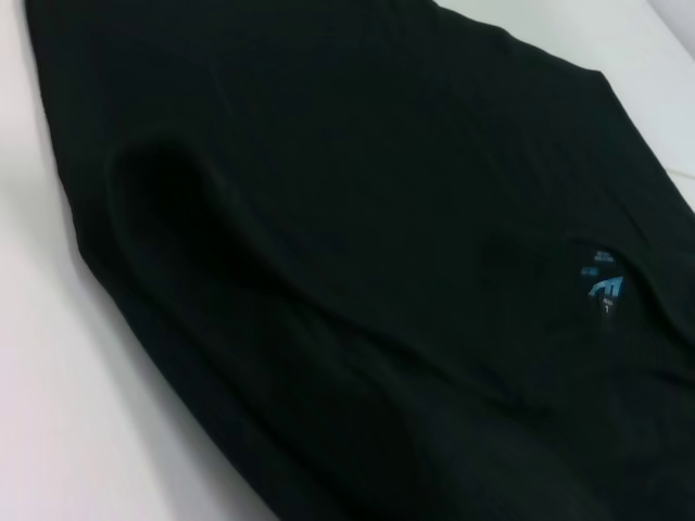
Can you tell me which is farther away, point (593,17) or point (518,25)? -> Point (593,17)
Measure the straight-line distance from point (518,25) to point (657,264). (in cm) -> 26.3 cm
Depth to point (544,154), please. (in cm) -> 45.7 cm
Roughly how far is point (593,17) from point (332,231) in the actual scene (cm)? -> 61.1 cm
